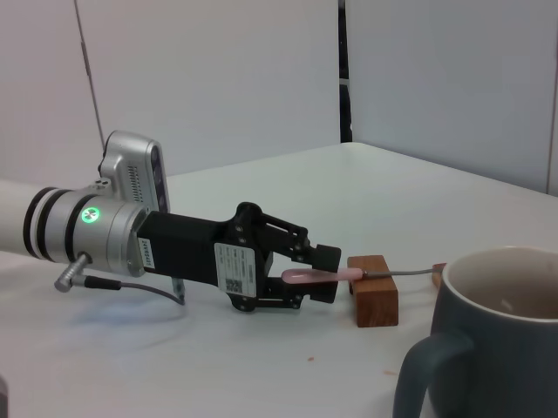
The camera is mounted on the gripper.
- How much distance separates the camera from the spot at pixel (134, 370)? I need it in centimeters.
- About 35.2 centimeters
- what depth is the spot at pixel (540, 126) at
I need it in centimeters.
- About 60.8 centimeters
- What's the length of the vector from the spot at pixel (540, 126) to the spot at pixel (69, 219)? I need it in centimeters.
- About 51.2 centimeters
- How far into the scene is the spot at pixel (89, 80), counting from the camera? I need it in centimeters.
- About 71.0 centimeters
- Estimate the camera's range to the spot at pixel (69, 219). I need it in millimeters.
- About 372 millimeters
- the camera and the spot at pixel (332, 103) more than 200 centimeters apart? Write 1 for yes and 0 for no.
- 0
